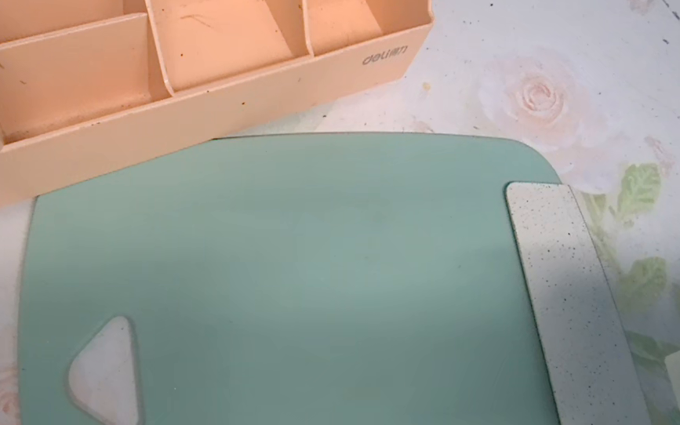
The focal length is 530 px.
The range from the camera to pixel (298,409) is 26.5 cm.
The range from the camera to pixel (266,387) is 26.5 cm.
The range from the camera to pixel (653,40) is 46.5 cm.
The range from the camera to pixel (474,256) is 33.5 cm.
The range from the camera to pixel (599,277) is 35.8 cm.
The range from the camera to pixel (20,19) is 25.0 cm.
